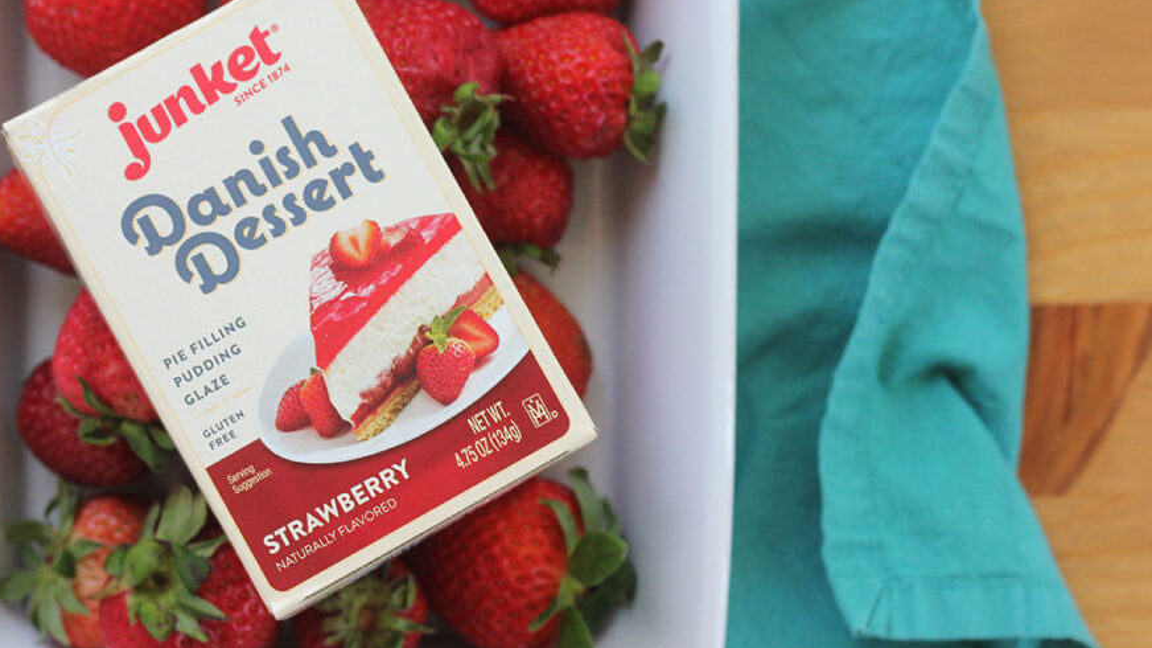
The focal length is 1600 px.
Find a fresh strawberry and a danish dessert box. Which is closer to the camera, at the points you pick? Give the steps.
Fresh strawberry: at (531, 571), depth ≈ 39.0 cm
Danish dessert box: at (295, 278), depth ≈ 33.9 cm
Comparison: 33.9 < 39.0
Answer: danish dessert box
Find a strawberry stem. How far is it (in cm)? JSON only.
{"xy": [587, 573], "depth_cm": 39.4}
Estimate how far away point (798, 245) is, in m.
0.452
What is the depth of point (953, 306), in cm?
45.1
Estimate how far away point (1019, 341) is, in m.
0.450
